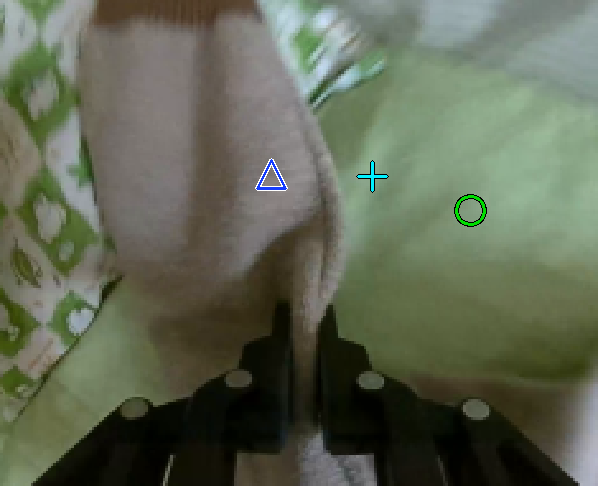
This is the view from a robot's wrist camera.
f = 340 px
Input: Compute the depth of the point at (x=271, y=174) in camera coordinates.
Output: ~11.4 centimeters
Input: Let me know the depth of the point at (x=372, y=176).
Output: ~15.5 centimeters
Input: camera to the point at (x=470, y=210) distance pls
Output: ~14.0 centimeters
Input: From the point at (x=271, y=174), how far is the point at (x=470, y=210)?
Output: ~9.0 centimeters
